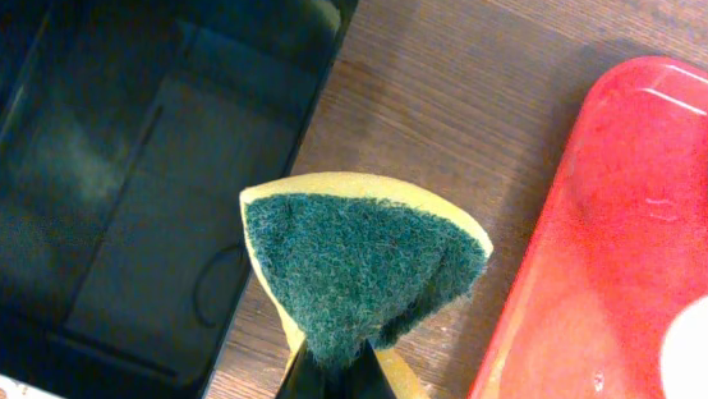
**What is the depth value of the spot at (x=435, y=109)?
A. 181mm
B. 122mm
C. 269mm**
C

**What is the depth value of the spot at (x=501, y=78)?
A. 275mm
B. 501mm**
A

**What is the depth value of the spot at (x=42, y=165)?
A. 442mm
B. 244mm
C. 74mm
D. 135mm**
B

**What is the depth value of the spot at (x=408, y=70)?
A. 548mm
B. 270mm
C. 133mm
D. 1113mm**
B

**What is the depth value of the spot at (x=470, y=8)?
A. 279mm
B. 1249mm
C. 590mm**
A

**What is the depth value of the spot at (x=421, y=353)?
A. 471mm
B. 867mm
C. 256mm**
C

